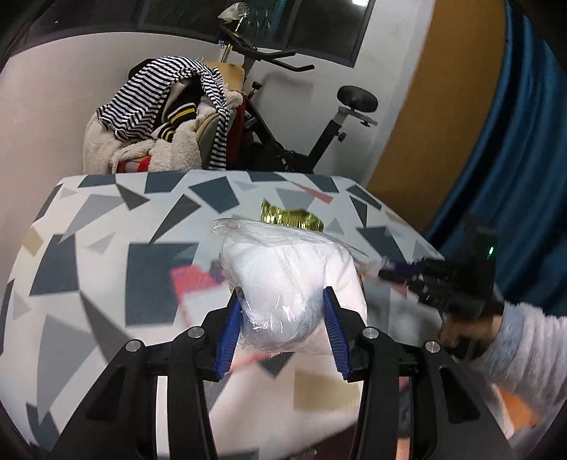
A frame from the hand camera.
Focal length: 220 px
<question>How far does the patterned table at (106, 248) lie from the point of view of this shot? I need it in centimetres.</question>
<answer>26.3</answer>
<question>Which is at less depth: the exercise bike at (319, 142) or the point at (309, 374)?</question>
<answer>point at (309, 374)</answer>
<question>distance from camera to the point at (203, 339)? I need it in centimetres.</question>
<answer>7.2</answer>
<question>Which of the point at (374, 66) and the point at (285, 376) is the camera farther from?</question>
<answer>point at (374, 66)</answer>
